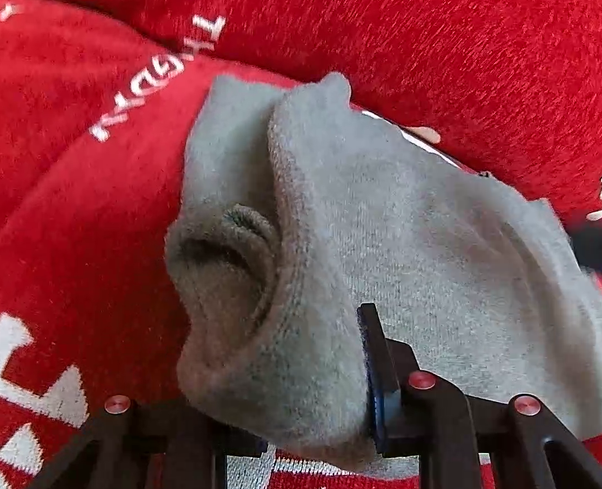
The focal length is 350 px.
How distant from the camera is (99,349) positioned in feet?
0.362

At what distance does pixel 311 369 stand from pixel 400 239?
0.137m

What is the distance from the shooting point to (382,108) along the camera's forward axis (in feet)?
1.058

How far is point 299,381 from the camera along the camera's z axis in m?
0.075

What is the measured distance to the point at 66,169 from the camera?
165 millimetres

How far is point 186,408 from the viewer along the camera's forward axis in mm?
73

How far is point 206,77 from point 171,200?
0.161 m

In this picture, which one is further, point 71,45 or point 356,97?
point 356,97

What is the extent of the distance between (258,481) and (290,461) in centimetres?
1.5

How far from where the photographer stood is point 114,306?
0.404 feet

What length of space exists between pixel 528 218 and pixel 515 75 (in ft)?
0.504

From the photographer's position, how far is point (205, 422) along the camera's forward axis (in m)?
0.069

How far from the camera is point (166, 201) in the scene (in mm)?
168

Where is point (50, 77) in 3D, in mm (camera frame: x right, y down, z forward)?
(-179, -113, 176)

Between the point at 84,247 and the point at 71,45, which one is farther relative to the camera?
the point at 71,45

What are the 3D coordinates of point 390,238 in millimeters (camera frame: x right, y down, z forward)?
(51, -3, 195)

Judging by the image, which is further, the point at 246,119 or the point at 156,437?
the point at 246,119
